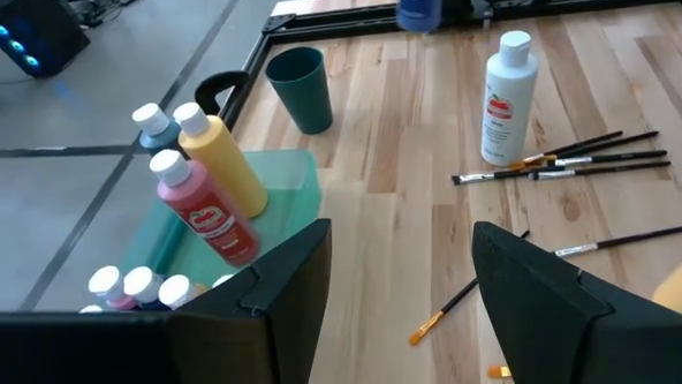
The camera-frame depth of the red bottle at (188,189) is 33.2 centimeters.
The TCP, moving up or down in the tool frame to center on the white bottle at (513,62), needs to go 3.9 centimeters up.
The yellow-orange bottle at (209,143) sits 32.4 centimeters from the gripper's fingertips.
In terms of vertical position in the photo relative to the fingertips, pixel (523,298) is further down.
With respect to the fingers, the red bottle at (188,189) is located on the left.
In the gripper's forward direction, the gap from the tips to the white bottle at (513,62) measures 27.9 centimeters.
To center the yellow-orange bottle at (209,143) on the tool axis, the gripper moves 17.5 centimeters left and 3.9 centimeters down.
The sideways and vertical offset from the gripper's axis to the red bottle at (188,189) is 17.4 centimeters left and 6.6 centimeters down.
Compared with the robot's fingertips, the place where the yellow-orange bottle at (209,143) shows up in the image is higher.
